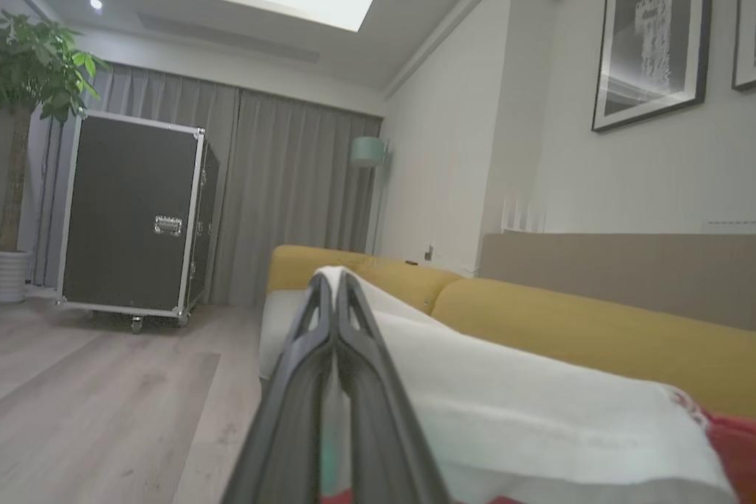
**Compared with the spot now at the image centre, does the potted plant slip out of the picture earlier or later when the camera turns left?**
later

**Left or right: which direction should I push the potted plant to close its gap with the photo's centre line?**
right

